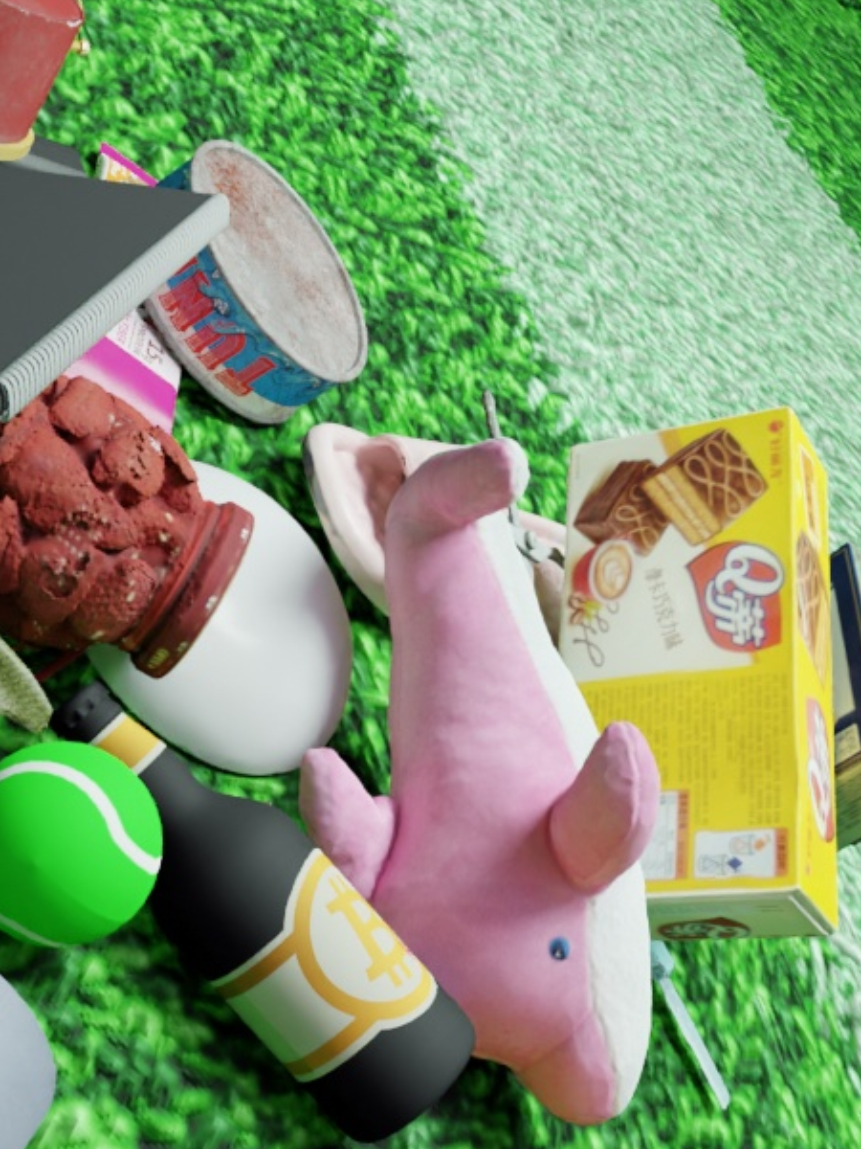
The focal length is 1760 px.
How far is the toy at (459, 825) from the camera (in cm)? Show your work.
Edges: (506, 440), (484, 1060)
Physical size ≈ 23.9 cm
Size in the image = √((506 - 484)² + (1060 - 440)²) = 620 px
Distance from the camera = focal length × physical size / size in the image = 1760 × 23.9 / 620 = 67.8 cm
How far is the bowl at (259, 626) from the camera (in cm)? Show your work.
Edges: (297, 520), (170, 745)
Physical size ≈ 10.5 cm
Size in the image = √((297 - 170)² + (745 - 520)²) = 258 px
Distance from the camera = focal length × physical size / size in the image = 1760 × 10.5 / 258 = 71.6 cm
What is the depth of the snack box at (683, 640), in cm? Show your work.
Edges: (683, 425), (699, 939)
Physical size ≈ 23.0 cm
Size in the image = √((699 - 683)² + (939 - 425)²) = 514 px
Distance from the camera = focal length × physical size / size in the image = 1760 × 23.0 / 514 = 78.8 cm
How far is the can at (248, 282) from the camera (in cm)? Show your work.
Edges: (173, 171), (314, 399)
Physical size ≈ 12.8 cm
Size in the image = √((314 - 173)² + (399 - 171)²) = 268 px
Distance from the camera = focal length × physical size / size in the image = 1760 × 12.8 / 268 = 84.1 cm
